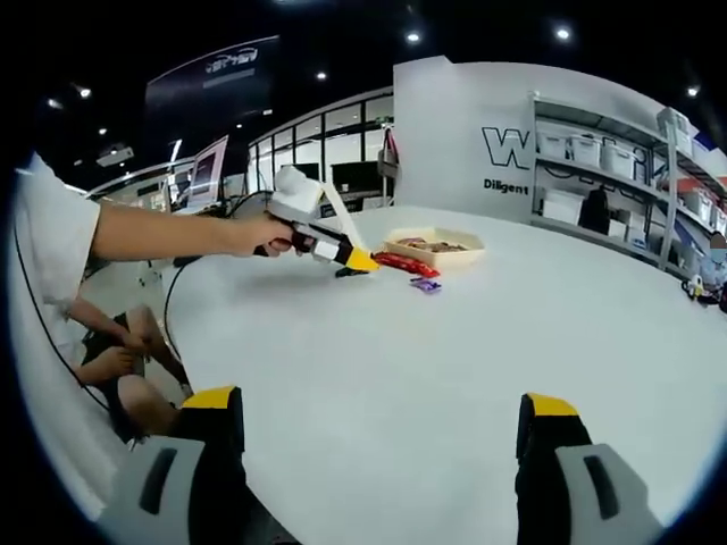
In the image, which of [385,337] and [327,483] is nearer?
[327,483]

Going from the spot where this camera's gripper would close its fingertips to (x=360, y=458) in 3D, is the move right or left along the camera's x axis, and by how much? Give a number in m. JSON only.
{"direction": "left", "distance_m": 0.022}

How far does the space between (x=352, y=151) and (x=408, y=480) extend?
13.769ft

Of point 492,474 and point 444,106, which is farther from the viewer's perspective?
point 444,106

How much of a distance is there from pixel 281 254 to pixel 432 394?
17.87 inches

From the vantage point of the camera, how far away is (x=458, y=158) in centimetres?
237.2

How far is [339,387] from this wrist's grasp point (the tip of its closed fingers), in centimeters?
7.5

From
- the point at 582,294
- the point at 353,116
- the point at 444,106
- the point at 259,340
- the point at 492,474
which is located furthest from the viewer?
the point at 353,116

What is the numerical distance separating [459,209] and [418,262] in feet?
8.312

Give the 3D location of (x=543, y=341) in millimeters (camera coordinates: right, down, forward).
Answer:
(190, 63, 220)

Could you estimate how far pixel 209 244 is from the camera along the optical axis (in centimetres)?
27.3

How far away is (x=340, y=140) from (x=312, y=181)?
4087 millimetres

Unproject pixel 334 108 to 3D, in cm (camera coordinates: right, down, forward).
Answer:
(-74.9, -316.2, 335.2)

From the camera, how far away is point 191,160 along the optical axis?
3230mm

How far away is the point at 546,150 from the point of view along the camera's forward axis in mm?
1433

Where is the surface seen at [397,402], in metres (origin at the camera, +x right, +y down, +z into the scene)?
(0.016, 0.090, 0.169)

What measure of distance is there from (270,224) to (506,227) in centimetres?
83.9

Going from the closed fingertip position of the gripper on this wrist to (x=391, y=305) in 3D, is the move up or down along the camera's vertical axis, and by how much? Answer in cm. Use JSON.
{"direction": "up", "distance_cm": 3.0}

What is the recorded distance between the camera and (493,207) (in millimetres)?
2395

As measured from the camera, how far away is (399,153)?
8.730 ft

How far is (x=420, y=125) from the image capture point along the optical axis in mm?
2391

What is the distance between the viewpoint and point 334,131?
3.556 m

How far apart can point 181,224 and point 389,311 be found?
0.308m

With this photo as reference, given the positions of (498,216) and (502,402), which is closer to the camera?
(502,402)

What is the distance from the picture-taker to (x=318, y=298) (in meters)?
0.326

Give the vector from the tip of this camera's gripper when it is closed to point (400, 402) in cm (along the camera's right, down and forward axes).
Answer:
(0.7, 3.5, 4.1)

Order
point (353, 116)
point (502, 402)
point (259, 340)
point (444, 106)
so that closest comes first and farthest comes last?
point (502, 402)
point (259, 340)
point (444, 106)
point (353, 116)
